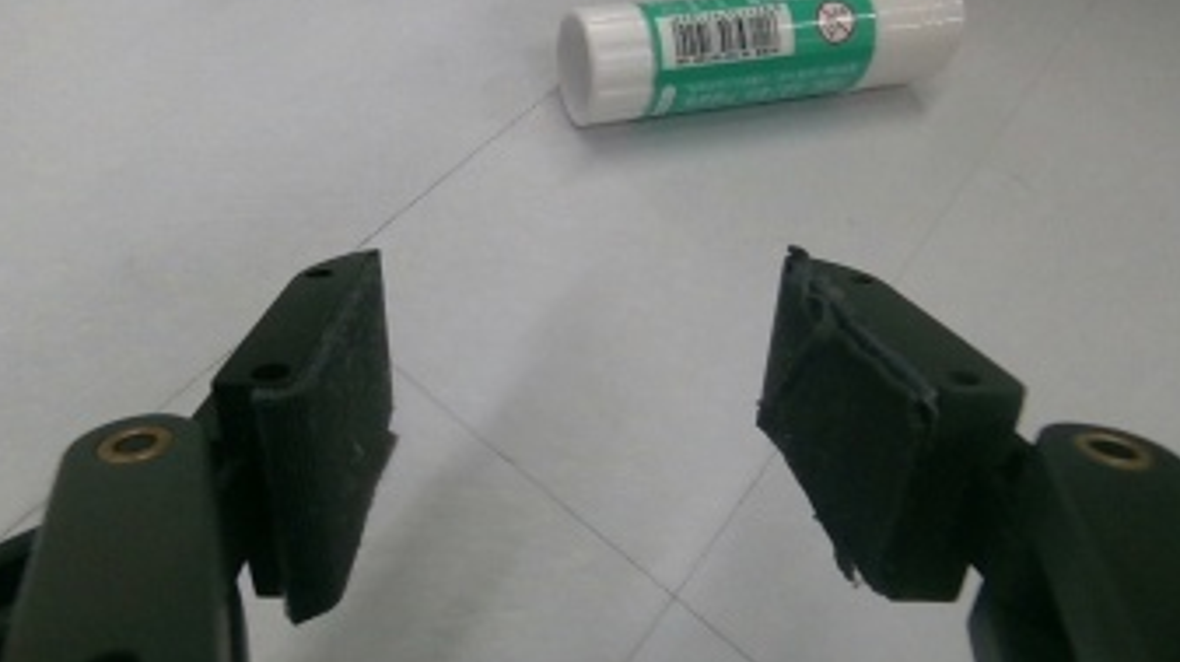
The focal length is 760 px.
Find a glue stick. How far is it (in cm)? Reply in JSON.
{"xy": [670, 57], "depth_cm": 16.5}
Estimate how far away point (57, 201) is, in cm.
15.6
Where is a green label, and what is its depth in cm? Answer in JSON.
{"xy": [754, 43], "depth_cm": 16.9}
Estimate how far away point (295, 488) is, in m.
0.074
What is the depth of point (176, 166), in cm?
16.4
